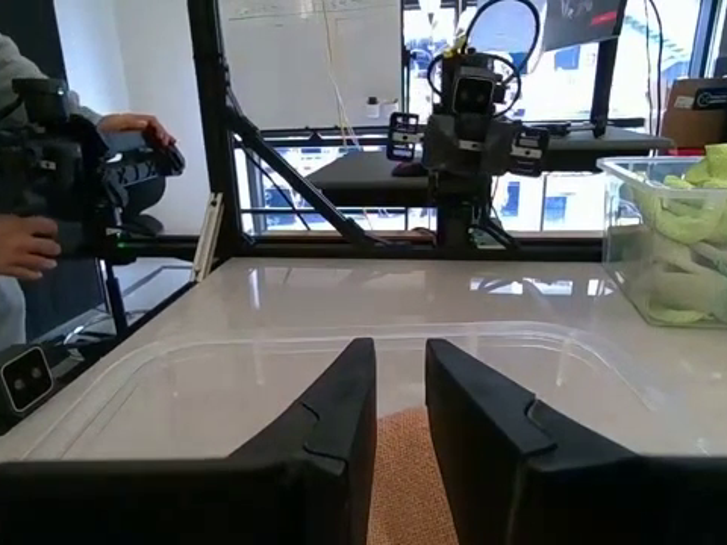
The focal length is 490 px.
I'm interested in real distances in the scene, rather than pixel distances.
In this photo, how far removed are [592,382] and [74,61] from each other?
11.989 ft

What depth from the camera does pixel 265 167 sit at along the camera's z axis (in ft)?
2.664

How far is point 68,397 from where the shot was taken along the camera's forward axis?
1.422 feet

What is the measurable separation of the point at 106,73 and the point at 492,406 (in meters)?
4.034

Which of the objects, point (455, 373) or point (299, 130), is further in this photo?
point (299, 130)

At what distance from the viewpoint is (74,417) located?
403 mm

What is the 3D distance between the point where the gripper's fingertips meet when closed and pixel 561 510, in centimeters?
6.0

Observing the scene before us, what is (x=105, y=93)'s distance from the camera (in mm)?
3382

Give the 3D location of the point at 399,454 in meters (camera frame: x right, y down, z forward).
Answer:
(0.023, 0.117, 0.314)

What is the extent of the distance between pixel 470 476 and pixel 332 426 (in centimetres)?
2.7

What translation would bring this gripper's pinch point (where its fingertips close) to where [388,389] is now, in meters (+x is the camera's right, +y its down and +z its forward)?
(0.013, 0.085, 0.328)

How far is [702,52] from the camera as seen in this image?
10.253ft

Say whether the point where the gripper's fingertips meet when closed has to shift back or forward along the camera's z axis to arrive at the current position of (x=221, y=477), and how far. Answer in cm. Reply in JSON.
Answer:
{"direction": "back", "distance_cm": 7.5}

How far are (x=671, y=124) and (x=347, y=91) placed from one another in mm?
2261

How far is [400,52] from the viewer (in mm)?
3306

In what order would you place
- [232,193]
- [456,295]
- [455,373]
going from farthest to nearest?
[232,193]
[456,295]
[455,373]

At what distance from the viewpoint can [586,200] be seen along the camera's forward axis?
3.337ft

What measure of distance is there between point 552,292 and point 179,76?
11.848 feet

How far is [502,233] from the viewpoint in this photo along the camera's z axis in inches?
31.17

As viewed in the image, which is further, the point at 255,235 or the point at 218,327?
the point at 255,235

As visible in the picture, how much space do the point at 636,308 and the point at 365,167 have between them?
2.888 ft

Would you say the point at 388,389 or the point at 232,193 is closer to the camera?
the point at 388,389

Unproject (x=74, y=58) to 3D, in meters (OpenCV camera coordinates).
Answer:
(-1.843, -1.369, 3.094)

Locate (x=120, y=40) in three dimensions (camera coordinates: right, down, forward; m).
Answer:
(-1.749, -1.673, 3.492)

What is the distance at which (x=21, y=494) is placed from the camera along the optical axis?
34 millimetres

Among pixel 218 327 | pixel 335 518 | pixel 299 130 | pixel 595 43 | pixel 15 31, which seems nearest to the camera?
pixel 335 518

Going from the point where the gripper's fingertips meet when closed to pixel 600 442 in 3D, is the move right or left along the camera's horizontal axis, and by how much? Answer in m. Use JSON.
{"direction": "right", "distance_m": 0.021}
